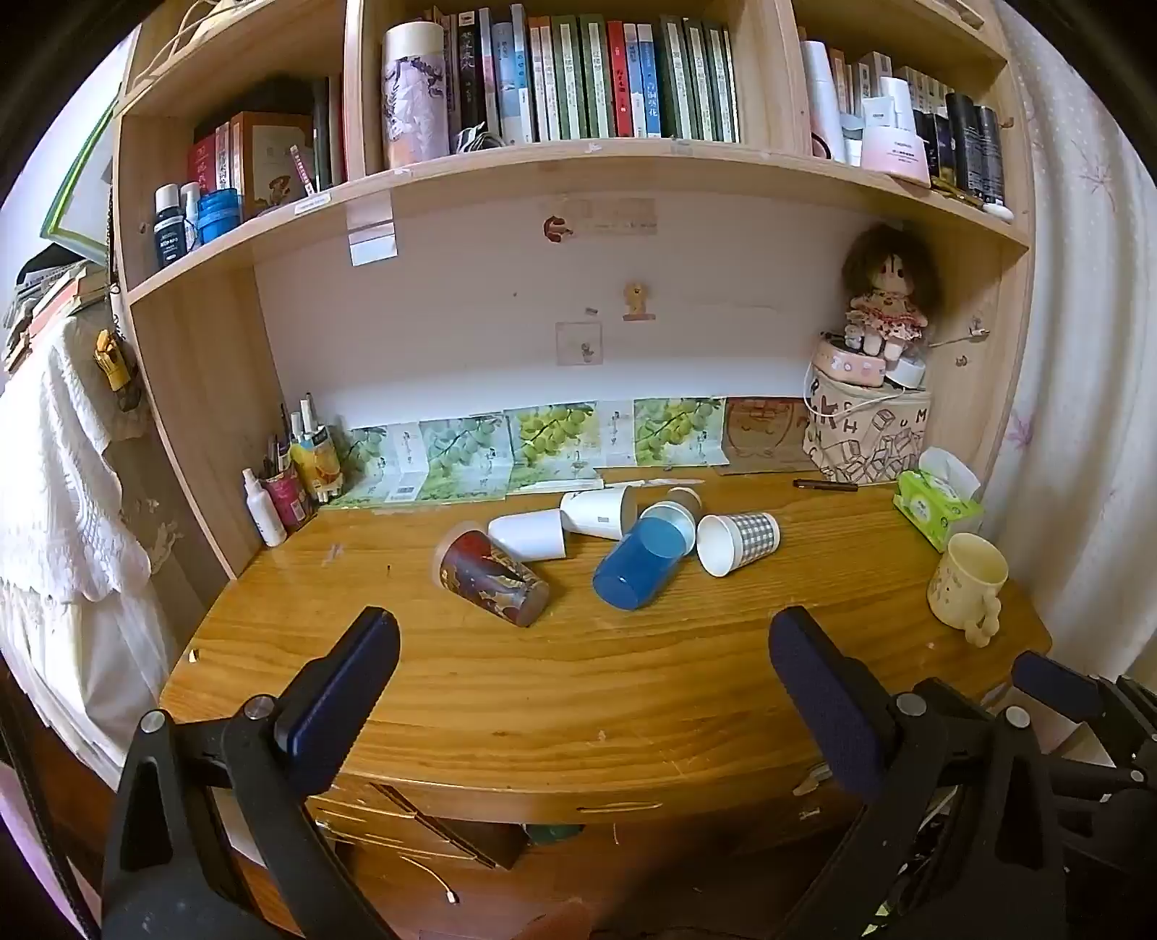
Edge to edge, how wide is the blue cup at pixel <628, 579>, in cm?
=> It measures about 6.6 centimetres.
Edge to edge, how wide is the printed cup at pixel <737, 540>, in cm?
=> It measures about 5.9 centimetres.
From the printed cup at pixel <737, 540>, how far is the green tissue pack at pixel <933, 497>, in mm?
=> That's roughly 326 millimetres.
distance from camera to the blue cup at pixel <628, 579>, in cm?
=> That's 44.4 centimetres.
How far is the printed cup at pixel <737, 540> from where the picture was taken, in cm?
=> About 46.7 centimetres from the camera.
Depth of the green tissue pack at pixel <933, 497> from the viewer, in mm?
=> 477 millimetres from the camera.
